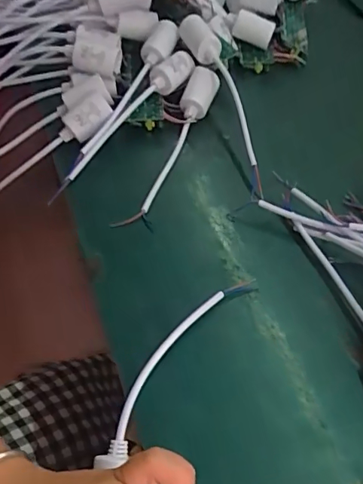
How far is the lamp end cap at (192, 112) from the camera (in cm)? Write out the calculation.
Edges: (212, 70), (129, 224)
True size ≈ 16.4 cm
Size in the image = √((212 − 129)² + (224 − 70)²) = 175 px
Focal length ≈ 500 px
Distance = focal length × true size / size in the image = 500 × 16.4 / 175 = 46.9 cm
